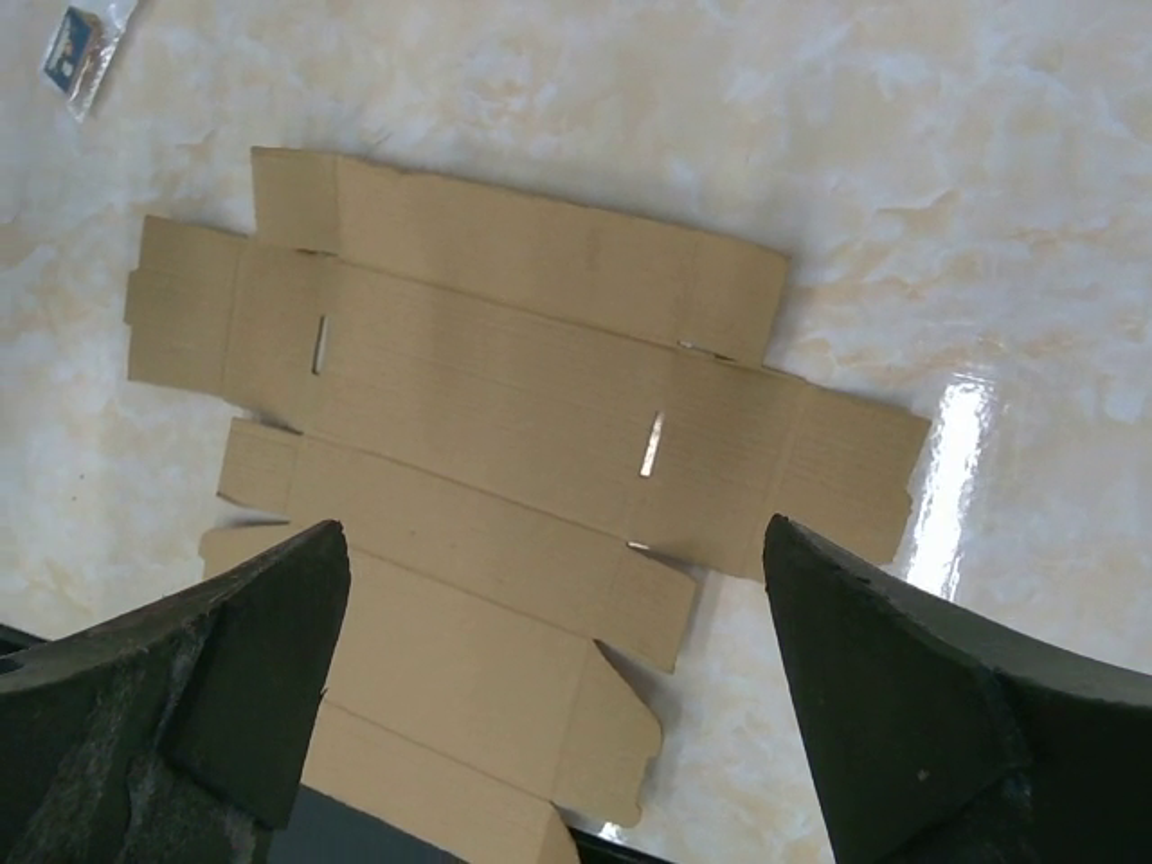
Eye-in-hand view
**How much jaw opening does the cardboard at (650, 279) require? In m, please. Digits only.**
0.048

**From the camera's point of view, is the small plastic packet at (78, 58) or the cardboard at (650, 279) farther away?**
small plastic packet

